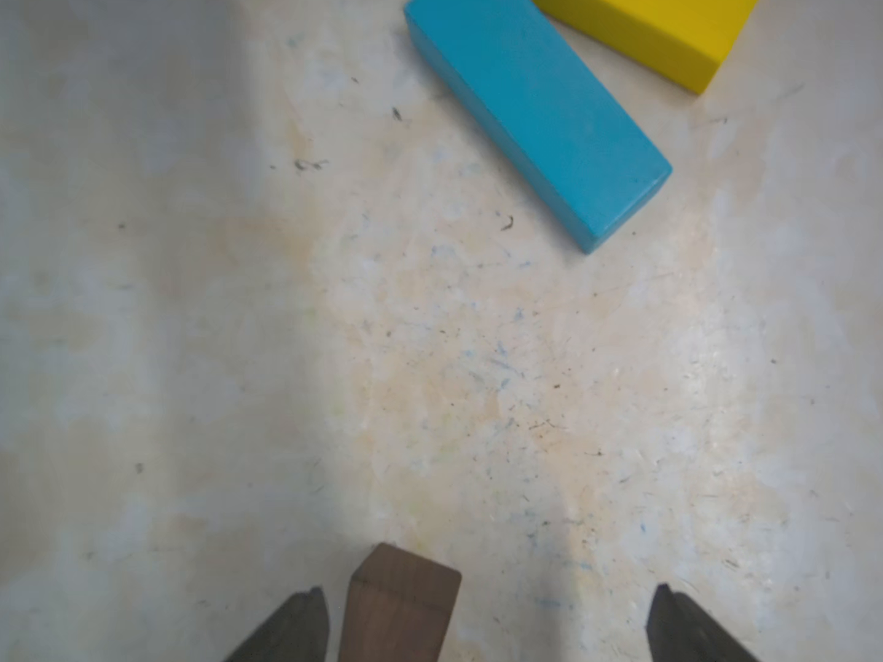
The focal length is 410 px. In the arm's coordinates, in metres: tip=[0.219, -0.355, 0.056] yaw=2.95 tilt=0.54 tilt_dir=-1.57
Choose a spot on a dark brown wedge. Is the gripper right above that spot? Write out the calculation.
Dark brown wedge: pixel (395, 640)
Where the gripper would land: (488, 552)
Gap right in the image: about -0.022 m
Gap up in the image: about -0.013 m
Image right, in the arm's axes = (cos(yaw), sin(yaw)) = (cos(2.95), sin(2.95)) = (-0.982, 0.190)
Image up, in the arm's axes = (-sin(yaw), cos(yaw)) = (-0.190, -0.982)
Move = gap right * image right + gap up * image up = -0.022 * (-0.982, 0.190) + (-0.013) * (-0.190, -0.982) = (0.024, 0.009) m
Goal = tip + move = (0.219, -0.355) + (0.024, 0.009) = (0.243, -0.346) m
Length of the move = sqrt(0.024^2 + 0.009^2) = 0.026 m
Lined up (within 0.02 m)? 0.026 >= 0.02, so no
